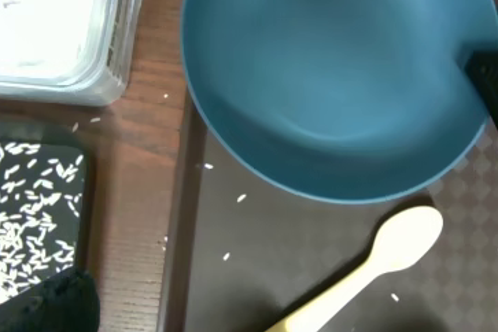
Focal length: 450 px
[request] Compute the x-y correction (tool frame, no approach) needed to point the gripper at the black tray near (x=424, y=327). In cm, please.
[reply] The move is 8.4 cm right and 18.1 cm down.
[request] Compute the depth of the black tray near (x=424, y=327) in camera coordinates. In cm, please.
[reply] It's roughly 30.2 cm from the lens.
